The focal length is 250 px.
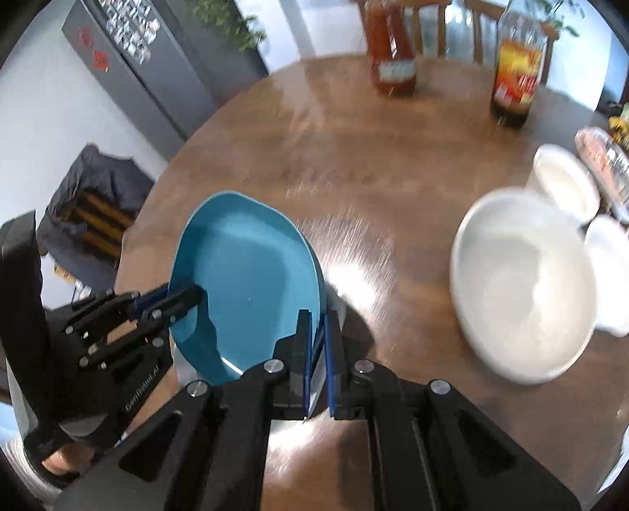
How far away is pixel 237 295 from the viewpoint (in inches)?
6.82

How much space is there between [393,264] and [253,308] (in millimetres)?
122

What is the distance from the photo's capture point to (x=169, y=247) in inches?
11.84

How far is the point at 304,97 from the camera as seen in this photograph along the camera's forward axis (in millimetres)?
368

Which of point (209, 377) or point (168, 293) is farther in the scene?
point (168, 293)

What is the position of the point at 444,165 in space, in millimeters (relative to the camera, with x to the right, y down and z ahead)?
(144, -100, 234)

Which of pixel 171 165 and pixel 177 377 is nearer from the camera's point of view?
pixel 177 377

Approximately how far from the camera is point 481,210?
0.483 ft

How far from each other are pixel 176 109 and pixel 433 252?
4.675ft

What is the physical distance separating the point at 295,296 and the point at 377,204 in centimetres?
13.4

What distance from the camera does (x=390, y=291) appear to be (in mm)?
198

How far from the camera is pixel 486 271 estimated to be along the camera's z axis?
0.172 m

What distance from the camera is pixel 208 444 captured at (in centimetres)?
5.2

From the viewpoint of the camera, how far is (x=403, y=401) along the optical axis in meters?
0.061

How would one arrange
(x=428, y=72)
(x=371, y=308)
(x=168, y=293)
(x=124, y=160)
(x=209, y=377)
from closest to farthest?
(x=209, y=377) < (x=168, y=293) < (x=371, y=308) < (x=428, y=72) < (x=124, y=160)

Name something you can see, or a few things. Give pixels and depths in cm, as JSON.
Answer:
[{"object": "big white bowl", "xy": [522, 285], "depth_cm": 15.7}]

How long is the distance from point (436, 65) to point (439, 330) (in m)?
0.479

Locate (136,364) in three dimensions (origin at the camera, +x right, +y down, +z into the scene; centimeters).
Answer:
(-9.8, 6.0, 9.9)
